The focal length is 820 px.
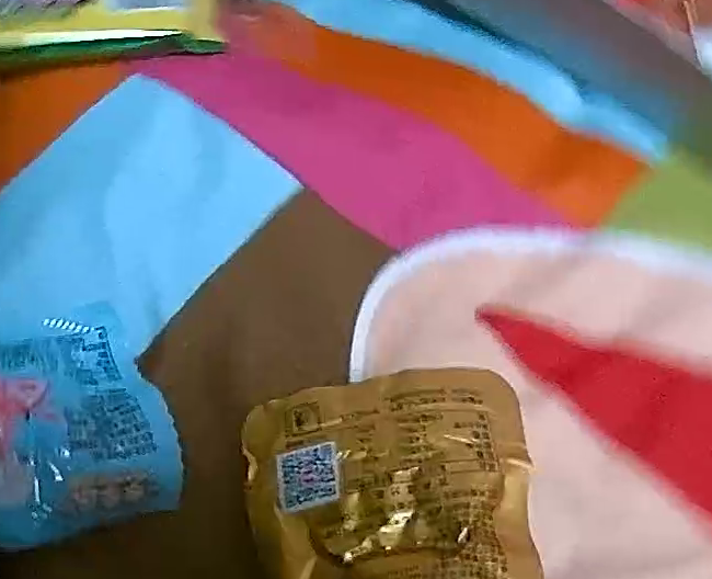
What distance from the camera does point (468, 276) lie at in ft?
0.683

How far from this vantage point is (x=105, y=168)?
204 mm

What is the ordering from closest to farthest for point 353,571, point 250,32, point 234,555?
point 353,571 < point 234,555 < point 250,32

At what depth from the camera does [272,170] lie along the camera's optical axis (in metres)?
0.212

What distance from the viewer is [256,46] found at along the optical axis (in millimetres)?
241

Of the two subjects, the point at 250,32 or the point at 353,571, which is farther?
the point at 250,32

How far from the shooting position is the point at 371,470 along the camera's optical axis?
0.465 feet

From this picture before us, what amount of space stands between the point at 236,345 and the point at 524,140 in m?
0.105

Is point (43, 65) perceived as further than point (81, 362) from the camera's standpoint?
Yes

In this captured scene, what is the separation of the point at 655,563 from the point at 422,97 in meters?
0.148

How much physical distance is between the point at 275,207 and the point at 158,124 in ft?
0.133

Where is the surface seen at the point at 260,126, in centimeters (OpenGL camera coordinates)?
(-2.6, 4.5, -21.7)

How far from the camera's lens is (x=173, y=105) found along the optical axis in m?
0.215

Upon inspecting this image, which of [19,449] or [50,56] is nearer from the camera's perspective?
[19,449]

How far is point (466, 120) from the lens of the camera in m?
0.236

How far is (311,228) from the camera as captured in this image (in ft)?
0.682

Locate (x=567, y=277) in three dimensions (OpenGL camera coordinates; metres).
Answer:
(0.055, 0.004, -0.210)

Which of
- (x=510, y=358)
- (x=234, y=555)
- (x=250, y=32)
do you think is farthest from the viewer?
(x=250, y=32)

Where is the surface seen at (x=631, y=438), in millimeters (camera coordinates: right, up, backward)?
(68, -35, -190)

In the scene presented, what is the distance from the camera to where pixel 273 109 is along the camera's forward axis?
0.222 metres

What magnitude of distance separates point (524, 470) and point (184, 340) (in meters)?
0.092

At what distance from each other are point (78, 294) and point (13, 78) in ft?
0.249

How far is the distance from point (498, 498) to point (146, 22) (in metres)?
0.166
